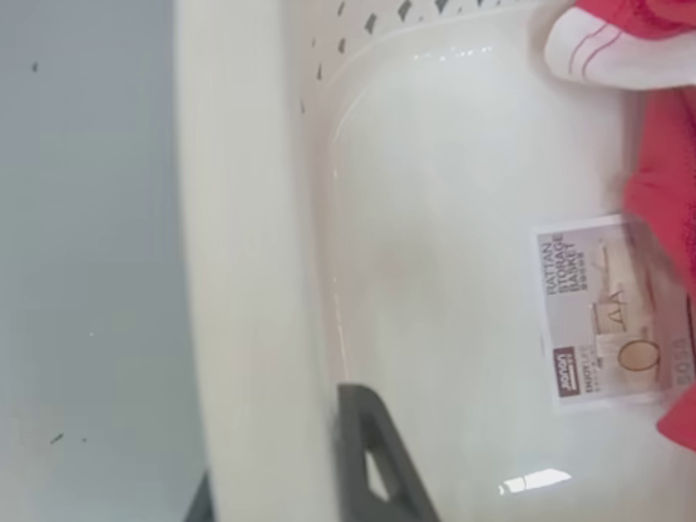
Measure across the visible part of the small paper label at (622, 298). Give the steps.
Real size ≈ 5.7 cm
Edges: (615, 218), (632, 398)
Size in the image = √((632 − 615)² + (398 − 218)²) = 181 px
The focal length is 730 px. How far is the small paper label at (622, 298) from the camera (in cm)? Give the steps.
Depth = focal length × real size / size in the image = 730 × 5.7 / 181 = 23.0 cm
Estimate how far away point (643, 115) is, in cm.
22.8
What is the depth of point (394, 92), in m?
0.225
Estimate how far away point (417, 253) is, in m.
0.226
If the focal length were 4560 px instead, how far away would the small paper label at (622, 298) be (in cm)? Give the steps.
Depth = focal length × real size / size in the image = 4560 × 5.7 / 181 = 143.6 cm
